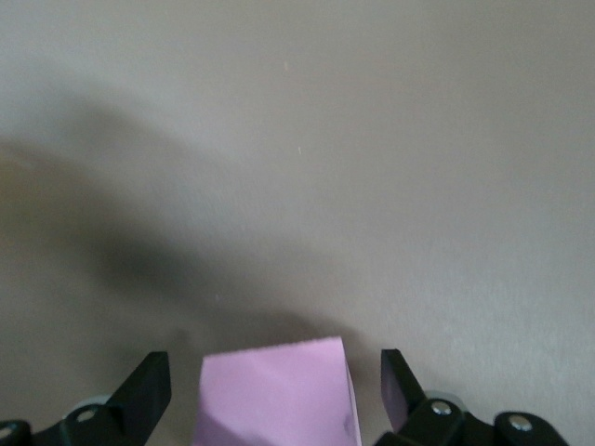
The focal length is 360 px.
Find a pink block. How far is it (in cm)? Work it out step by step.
Position in the image: (282, 395)
Opposite edges: (199, 391), (351, 391)
Size in pixels = 351 - 199 = 152 px
Physical size ~ 6.1 cm
Distance from the camera = focal length * physical size / size in pixels = 360 * 6.1 / 152 = 14.4 cm
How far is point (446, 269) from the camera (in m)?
0.188
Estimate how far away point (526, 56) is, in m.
0.204
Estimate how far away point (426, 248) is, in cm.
19.1
